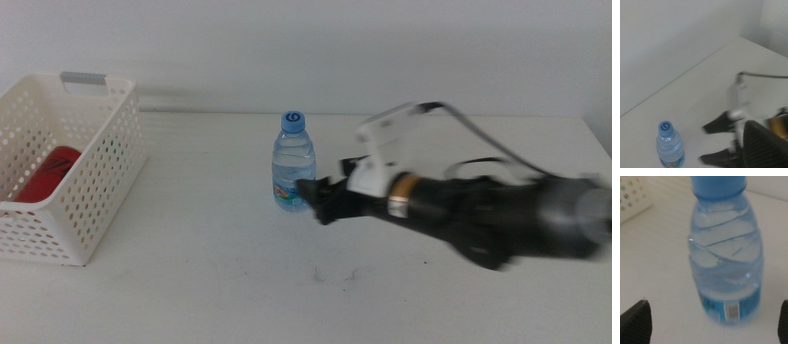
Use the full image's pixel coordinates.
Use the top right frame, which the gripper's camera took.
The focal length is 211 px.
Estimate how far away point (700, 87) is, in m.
0.74
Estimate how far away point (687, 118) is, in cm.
66.0
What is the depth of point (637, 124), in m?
0.67
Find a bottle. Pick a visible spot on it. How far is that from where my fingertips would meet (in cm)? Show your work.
Where the fingertips would meet: at (680, 135), depth ≈ 11.9 cm
Bottle: at (671, 150), depth ≈ 47.9 cm
Ahead = object depth - fingertip depth = 47.9 - 11.9 = 36.0 cm
Right of the fingertips ≈ -1.0 cm
Down from the fingertips ≈ 12.0 cm
Straight-line distance = √(ahead² + right² + down²) = √(36.0² + (-1.0)² + 12.0²) = 38.0 cm
